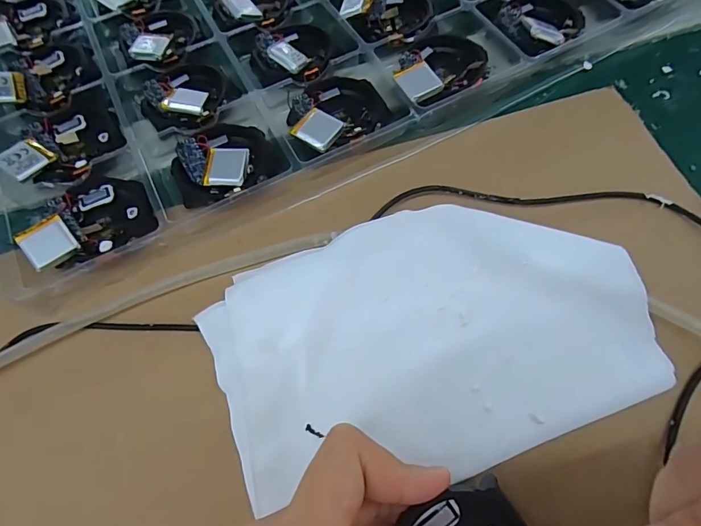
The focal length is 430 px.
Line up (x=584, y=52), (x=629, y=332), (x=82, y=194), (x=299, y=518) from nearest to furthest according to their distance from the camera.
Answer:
(x=299, y=518)
(x=629, y=332)
(x=82, y=194)
(x=584, y=52)

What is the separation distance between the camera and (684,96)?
24.9cm

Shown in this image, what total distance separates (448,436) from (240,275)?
12.1cm

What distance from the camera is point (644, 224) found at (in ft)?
0.700

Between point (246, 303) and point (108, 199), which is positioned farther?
point (108, 199)

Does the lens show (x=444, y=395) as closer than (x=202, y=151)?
Yes

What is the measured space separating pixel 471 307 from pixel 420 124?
10.1 centimetres

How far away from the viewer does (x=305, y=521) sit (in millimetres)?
118

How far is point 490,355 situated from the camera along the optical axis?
18.8 centimetres

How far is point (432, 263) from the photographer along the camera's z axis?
0.658 feet

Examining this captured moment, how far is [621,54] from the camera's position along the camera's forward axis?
0.266 m

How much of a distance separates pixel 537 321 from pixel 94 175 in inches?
9.41

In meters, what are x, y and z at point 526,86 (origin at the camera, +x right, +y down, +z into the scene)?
(0.106, -0.107, 0.260)

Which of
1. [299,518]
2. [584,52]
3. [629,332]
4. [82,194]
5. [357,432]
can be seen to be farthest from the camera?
[584,52]

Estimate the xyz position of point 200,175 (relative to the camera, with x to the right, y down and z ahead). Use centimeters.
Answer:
(-7.9, -4.6, 22.7)

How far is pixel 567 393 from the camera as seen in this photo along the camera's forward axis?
0.176 m

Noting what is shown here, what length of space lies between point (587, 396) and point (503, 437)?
0.038m

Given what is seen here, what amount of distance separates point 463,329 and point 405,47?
0.582 feet

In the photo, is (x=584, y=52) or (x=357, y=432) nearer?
(x=357, y=432)

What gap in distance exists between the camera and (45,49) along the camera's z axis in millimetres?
280

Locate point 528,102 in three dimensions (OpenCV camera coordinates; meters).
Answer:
(0.106, -0.095, 0.256)

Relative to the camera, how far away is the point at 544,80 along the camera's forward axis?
261 millimetres

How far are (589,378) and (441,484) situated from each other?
0.080m
